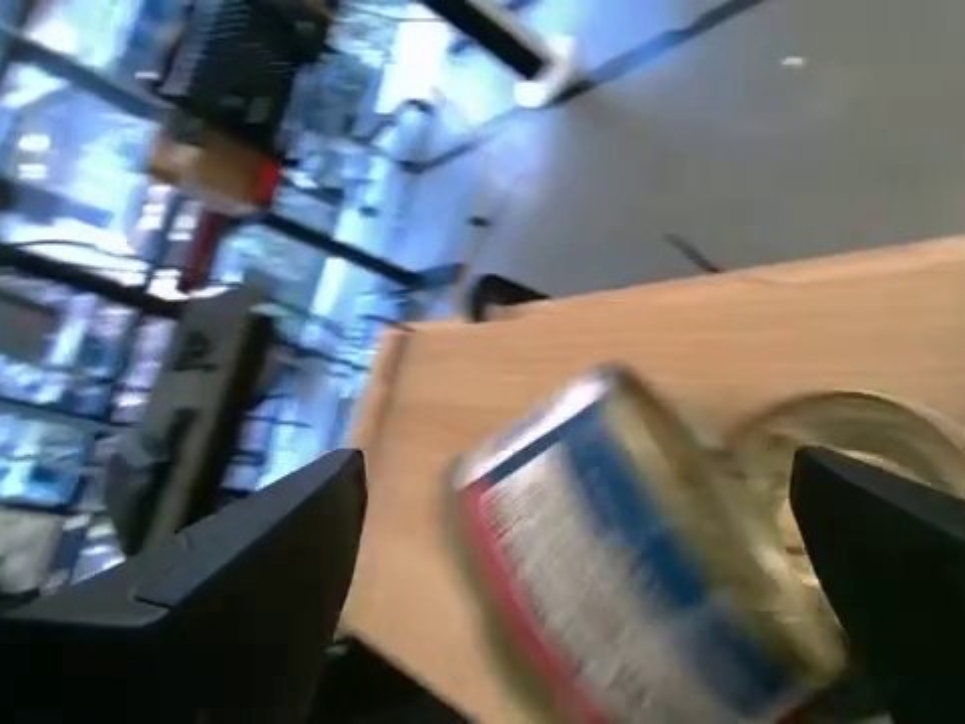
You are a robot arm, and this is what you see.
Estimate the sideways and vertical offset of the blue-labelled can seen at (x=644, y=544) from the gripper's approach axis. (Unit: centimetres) right 1.7 / down 3.3
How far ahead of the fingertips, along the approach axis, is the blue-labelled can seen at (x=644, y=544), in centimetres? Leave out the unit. 2.6
